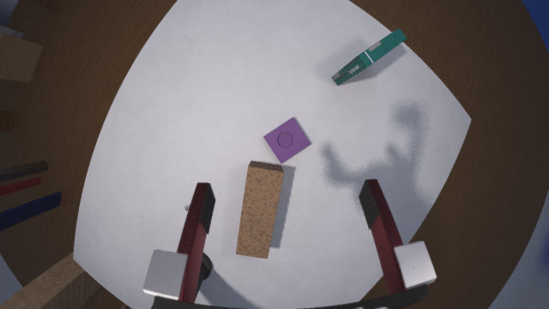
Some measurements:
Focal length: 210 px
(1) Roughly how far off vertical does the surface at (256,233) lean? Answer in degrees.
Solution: 90
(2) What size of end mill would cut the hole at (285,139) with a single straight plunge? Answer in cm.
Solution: 3
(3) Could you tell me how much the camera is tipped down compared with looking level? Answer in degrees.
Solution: 84
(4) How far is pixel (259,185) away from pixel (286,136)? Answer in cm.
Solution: 11
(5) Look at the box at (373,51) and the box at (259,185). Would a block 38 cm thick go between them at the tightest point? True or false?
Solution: false
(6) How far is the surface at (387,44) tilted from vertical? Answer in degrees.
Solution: 90
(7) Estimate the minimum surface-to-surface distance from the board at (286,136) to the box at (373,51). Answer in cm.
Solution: 12
